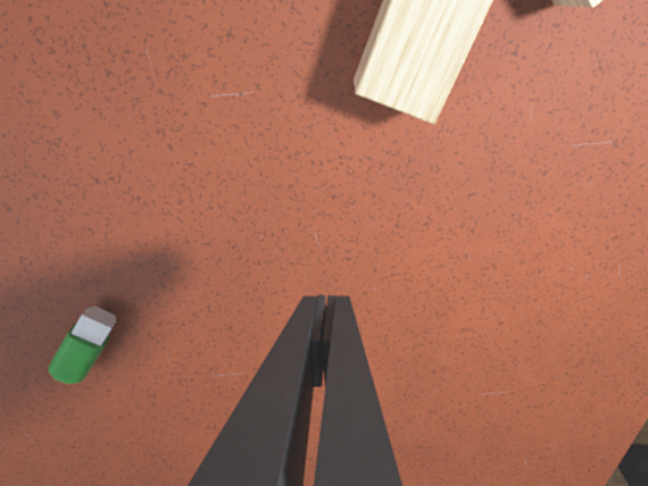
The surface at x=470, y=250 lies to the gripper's right.
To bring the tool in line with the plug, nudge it left.
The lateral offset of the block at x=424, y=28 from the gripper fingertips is 0.032 m to the right.
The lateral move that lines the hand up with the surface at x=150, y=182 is 0.092 m to the left.
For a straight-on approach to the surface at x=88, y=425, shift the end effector 0.167 m to the left and 0.164 m down.
